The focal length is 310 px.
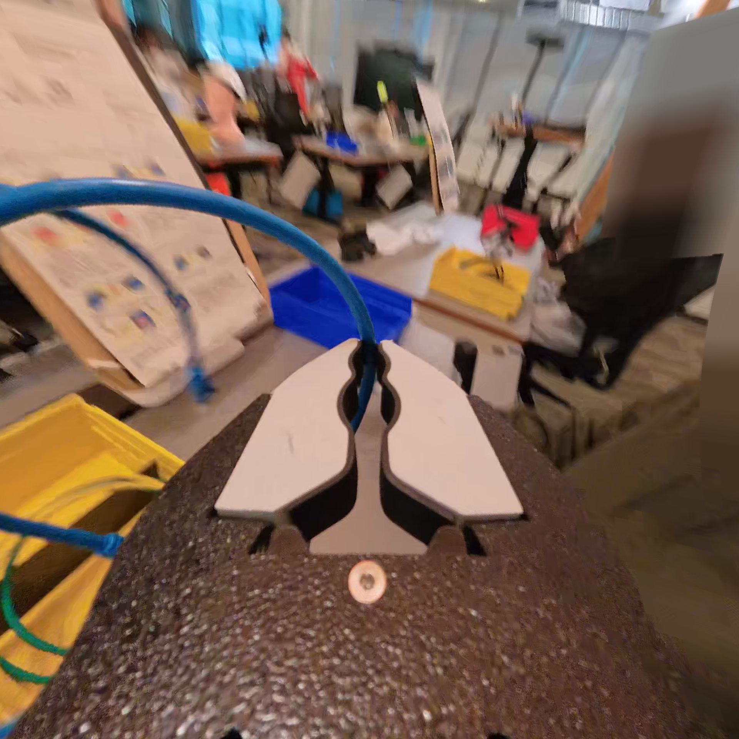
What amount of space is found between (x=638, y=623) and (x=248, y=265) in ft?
2.18

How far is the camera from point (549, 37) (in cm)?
302.3

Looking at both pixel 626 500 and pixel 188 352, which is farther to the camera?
pixel 188 352

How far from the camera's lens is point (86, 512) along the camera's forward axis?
1.067 feet

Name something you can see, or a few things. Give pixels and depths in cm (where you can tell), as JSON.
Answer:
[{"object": "yellow bin", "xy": [52, 460], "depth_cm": 39.9}, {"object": "blue ethernet cord", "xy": [224, 208]}]

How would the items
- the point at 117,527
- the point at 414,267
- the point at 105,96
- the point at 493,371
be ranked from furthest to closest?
the point at 414,267 > the point at 493,371 > the point at 105,96 > the point at 117,527

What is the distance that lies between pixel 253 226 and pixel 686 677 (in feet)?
1.55

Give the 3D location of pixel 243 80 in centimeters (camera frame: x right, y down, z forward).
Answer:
(-157.5, -361.4, 387.4)

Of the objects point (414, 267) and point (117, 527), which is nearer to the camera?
point (117, 527)

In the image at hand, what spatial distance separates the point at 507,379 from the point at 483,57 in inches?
260.48

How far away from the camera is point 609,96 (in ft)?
14.85

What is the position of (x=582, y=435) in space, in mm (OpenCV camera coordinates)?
(357, 111, 519)

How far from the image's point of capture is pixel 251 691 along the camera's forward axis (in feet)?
0.13

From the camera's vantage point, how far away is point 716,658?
0.26 meters

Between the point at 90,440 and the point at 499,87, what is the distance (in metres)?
6.95

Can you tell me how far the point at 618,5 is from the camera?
3.96 meters

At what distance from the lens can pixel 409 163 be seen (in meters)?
4.34

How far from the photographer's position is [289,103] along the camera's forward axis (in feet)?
11.07
